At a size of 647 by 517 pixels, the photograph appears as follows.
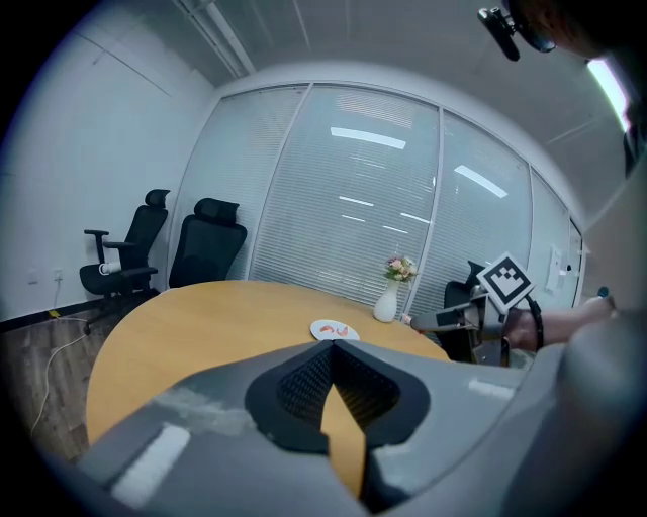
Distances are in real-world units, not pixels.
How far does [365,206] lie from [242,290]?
0.769m

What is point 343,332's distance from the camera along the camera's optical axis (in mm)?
447

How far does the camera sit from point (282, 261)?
939 millimetres

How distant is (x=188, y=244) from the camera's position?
2.678 ft

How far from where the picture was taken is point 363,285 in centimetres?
87.0

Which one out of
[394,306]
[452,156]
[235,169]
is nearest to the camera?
[394,306]

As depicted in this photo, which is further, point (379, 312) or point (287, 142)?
point (287, 142)

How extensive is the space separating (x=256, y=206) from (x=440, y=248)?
1.188 meters

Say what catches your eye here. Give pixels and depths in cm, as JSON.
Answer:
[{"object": "plate", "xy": [333, 329], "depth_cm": 45.3}]

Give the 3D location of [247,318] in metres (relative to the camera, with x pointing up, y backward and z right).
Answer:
(-0.163, -0.389, -0.222)

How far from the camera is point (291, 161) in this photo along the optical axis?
88.6cm

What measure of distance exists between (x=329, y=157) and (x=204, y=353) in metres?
1.077

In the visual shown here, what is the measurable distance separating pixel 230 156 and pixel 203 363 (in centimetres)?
136.1

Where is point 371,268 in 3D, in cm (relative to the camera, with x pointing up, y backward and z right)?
(-4.1, -85.8, 26.5)

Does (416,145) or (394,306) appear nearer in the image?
(394,306)

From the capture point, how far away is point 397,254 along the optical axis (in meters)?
0.829

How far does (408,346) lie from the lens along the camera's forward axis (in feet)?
1.447

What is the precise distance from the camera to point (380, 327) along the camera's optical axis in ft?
1.835
